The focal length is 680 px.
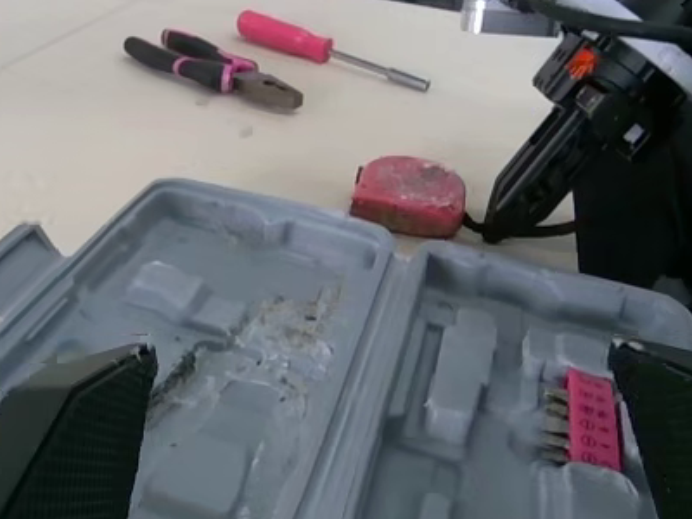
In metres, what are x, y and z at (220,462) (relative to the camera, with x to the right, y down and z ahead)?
(-0.040, 0.064, 0.210)

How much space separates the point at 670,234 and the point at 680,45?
21.55 inches

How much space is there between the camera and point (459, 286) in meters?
0.297

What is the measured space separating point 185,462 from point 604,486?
0.424 feet

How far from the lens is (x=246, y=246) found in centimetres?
31.1

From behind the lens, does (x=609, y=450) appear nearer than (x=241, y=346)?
Yes

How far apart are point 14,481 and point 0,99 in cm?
43.9

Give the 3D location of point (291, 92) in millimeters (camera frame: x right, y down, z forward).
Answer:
(-37, -110, 462)

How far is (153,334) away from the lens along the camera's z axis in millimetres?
251

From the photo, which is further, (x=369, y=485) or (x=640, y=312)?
(x=640, y=312)

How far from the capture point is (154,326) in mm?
255

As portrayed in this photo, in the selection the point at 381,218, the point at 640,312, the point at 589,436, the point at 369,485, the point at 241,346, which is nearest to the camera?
the point at 369,485

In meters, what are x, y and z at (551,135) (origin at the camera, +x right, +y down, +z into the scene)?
(0.095, -0.057, 0.325)

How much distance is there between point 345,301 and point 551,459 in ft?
0.333

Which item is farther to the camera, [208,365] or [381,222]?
[381,222]

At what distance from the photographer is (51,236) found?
319 millimetres

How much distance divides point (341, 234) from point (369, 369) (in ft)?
0.287

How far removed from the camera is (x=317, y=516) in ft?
0.617

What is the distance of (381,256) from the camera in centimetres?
29.9

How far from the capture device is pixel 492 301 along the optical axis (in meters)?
0.294

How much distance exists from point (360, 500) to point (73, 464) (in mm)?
137

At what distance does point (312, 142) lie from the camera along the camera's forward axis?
43.2 centimetres

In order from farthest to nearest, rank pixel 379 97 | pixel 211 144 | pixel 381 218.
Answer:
pixel 379 97 → pixel 211 144 → pixel 381 218
